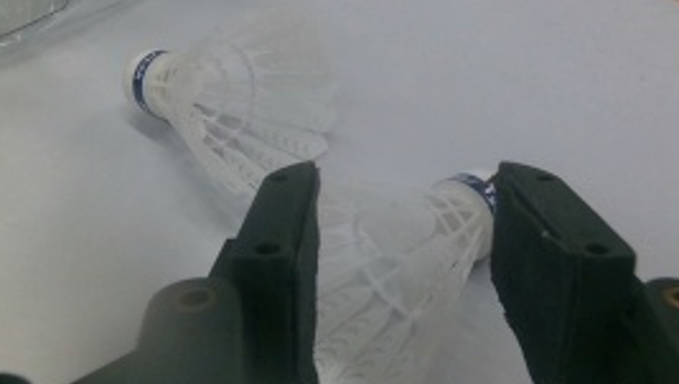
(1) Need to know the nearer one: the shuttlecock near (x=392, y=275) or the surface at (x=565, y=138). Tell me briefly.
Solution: The shuttlecock near (x=392, y=275) is the nearer one.
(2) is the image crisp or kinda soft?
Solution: Soft and a bit blurry
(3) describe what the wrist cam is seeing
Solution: Two white shuttlecocks with blue bands lie on a pale surface, with the dark gripper jaws in front, one on either side of the nearer shuttlecock.
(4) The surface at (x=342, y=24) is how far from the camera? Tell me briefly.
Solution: The depth is 26.3 cm.
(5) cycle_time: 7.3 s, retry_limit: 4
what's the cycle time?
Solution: 7.3 s
